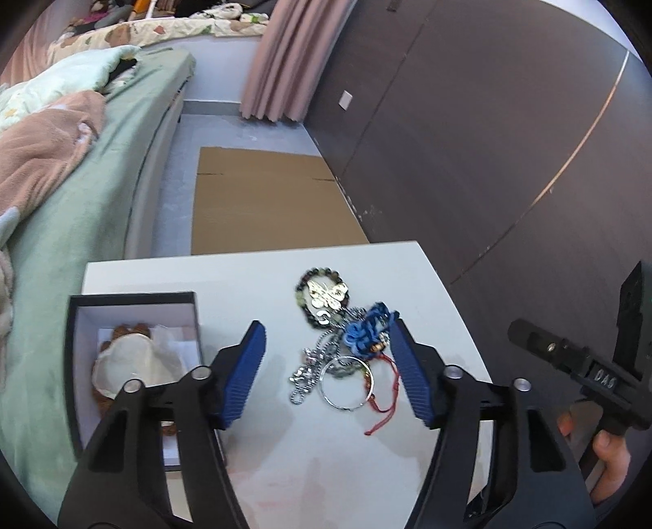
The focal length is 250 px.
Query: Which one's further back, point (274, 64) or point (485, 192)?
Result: Point (274, 64)
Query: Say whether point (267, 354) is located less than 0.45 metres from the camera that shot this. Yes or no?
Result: Yes
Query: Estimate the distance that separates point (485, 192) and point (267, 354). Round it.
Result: 0.68 metres
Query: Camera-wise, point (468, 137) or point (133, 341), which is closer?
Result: Point (133, 341)
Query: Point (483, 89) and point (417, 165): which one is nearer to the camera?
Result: Point (483, 89)
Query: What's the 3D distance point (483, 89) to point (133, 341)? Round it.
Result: 0.92 metres
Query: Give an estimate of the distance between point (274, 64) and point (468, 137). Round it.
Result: 1.13 metres
